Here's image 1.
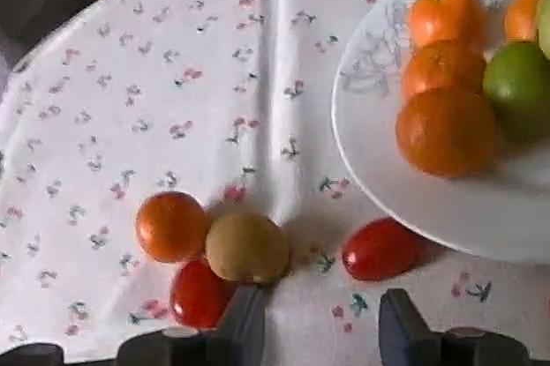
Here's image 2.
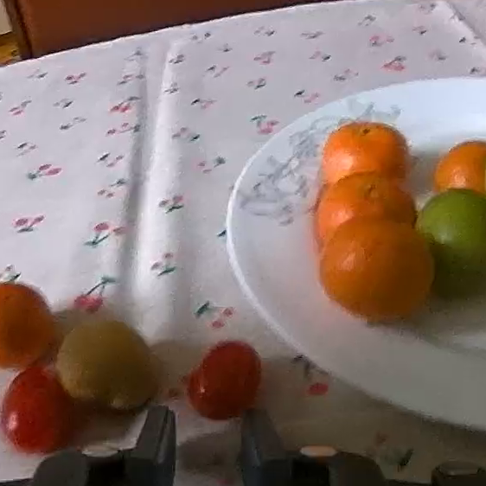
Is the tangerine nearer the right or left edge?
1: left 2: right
1
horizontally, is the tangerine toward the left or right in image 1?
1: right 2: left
1
